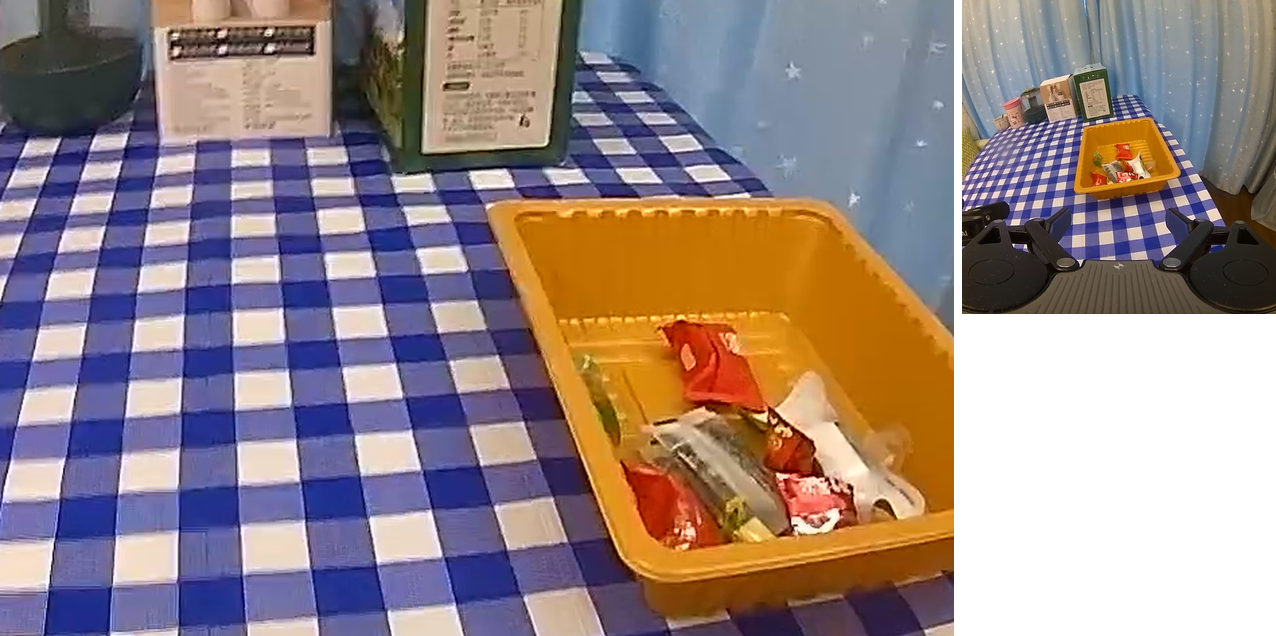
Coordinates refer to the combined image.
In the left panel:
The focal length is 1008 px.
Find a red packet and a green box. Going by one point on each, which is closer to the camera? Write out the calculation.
Red packet: at (713, 361), depth ≈ 50.3 cm
Green box: at (477, 9), depth ≈ 62.8 cm
Compare the depths: 50.3 < 62.8
Answer: red packet
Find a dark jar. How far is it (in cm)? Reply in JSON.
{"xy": [65, 26], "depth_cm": 70.3}
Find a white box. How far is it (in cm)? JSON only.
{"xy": [243, 9], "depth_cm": 66.8}
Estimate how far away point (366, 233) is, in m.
0.620
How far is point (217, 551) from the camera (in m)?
0.409
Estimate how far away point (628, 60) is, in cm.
100.4
